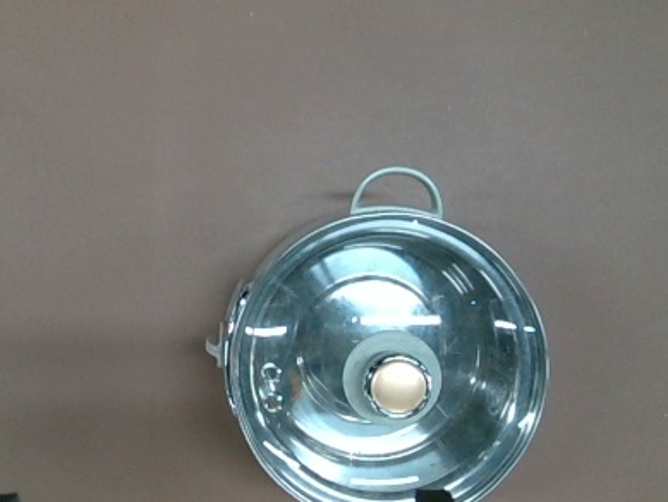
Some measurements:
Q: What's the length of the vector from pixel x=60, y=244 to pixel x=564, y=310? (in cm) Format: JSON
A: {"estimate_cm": 48.4}
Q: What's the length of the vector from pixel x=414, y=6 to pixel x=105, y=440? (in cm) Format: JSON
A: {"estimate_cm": 51.0}
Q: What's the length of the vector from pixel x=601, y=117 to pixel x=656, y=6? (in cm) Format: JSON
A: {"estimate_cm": 11.6}
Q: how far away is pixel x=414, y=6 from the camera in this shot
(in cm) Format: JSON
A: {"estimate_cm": 64.0}
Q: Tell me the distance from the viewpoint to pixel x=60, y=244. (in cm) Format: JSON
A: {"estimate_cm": 61.7}
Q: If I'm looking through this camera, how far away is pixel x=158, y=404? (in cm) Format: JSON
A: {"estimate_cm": 62.5}
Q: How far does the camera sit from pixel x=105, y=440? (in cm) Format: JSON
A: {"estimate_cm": 62.1}
